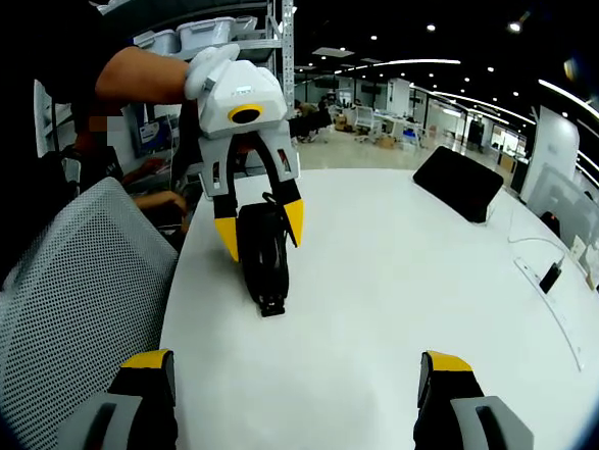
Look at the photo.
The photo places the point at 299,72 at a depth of 4.39 meters.
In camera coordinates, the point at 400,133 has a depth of 3.71 meters.
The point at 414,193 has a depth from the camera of 0.46 meters.
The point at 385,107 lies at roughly 4.45 meters from the camera.
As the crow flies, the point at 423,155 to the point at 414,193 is 3.88 meters.
